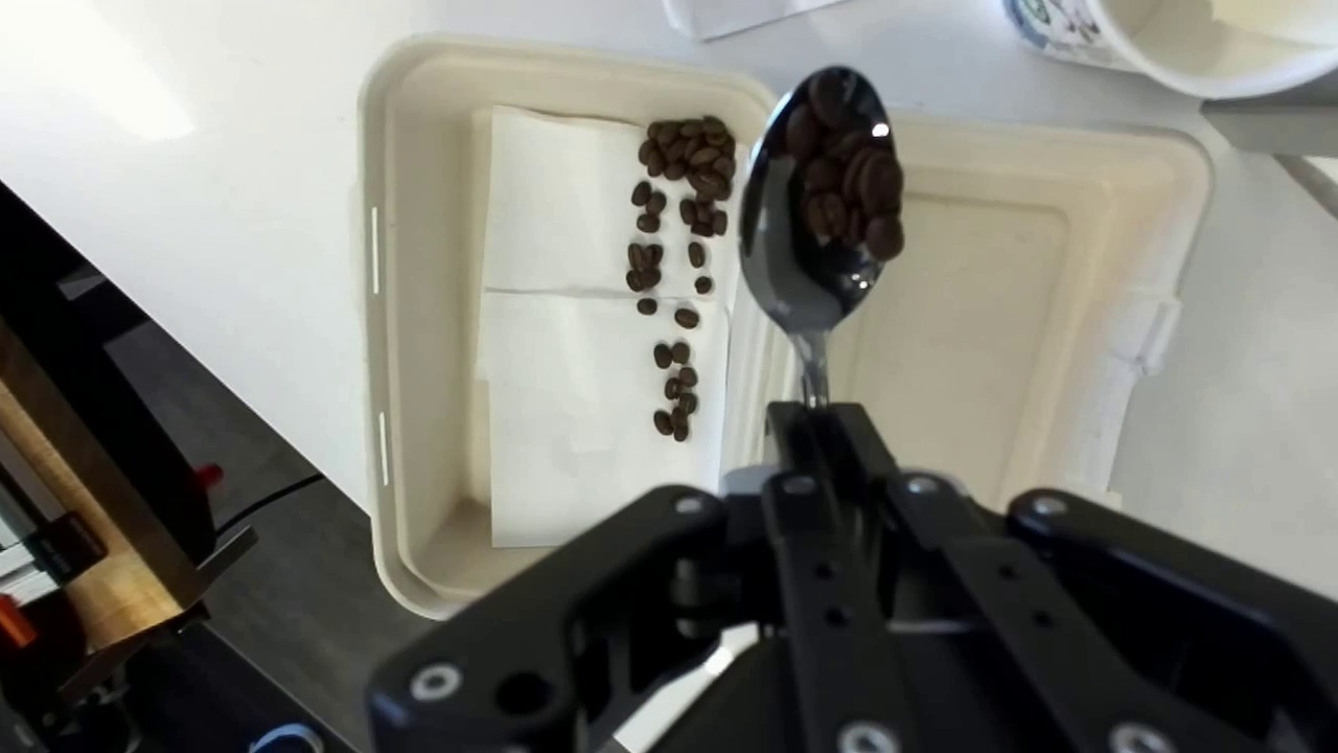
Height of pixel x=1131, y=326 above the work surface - 2.2 cm
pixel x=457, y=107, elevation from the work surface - 1.8 cm
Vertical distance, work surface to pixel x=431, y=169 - 2.1 cm
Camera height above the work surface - 33.4 cm
